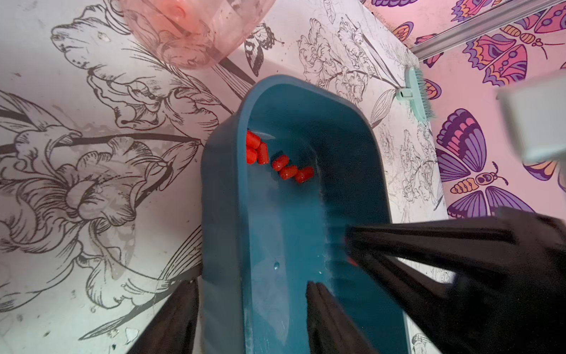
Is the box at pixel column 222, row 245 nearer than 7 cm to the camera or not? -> Nope
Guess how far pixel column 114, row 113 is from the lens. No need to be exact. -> Approximately 13 cm.
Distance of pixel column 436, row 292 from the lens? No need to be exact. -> 14 cm, roughly.
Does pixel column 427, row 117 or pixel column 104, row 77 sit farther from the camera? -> Pixel column 427, row 117 is further.
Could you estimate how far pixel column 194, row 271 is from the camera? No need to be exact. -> Roughly 16 cm from the viewpoint.
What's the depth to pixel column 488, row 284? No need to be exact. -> 13 cm, roughly.
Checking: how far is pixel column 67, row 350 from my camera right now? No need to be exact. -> The depth is 11 cm.
